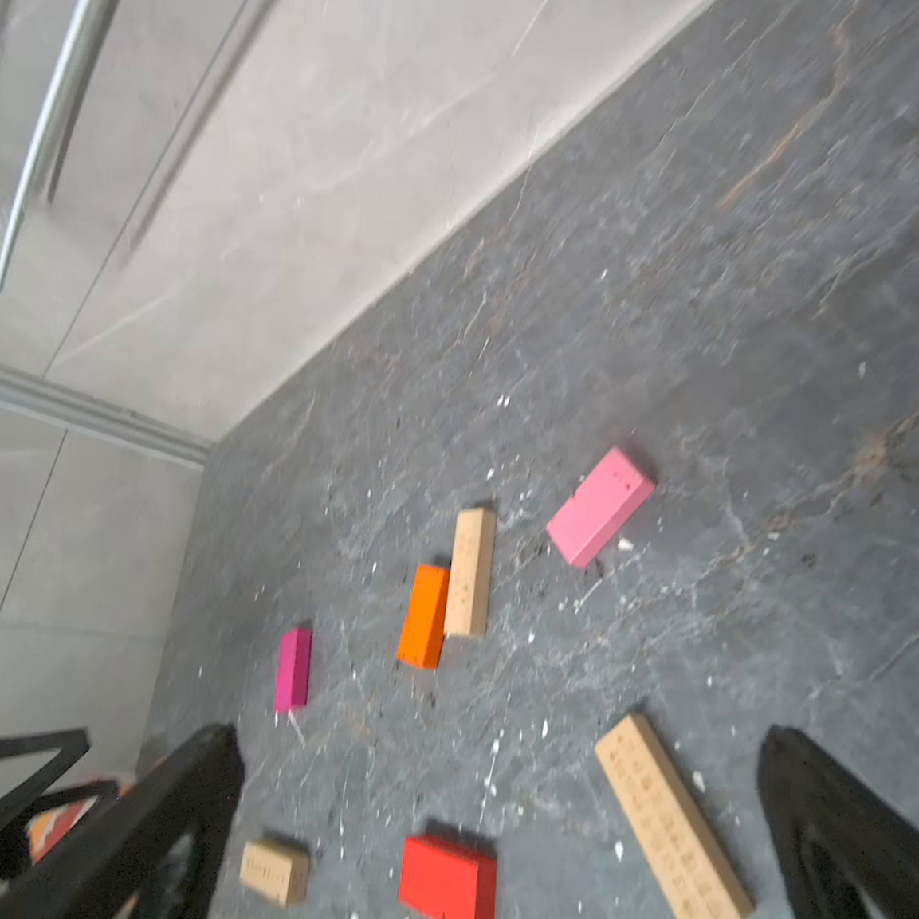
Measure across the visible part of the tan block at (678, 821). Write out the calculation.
True size: about 2.8 cm
Opposite edges: (640, 844), (699, 810)
Size in pixels = sqrt((699 - 640)^2 + (844 - 810)^2) = 68 px
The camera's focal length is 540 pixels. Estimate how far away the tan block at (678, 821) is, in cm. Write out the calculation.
Distance from the camera = focal length * true size / size in pixels = 540 * 2.8 / 68 = 22.2 cm
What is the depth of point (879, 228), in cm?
25.6
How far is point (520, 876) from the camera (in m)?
0.28
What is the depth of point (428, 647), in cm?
35.3
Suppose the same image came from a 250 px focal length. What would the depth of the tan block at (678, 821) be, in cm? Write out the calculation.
Distance from the camera = focal length * true size / size in pixels = 250 * 2.8 / 68 = 10.3 cm
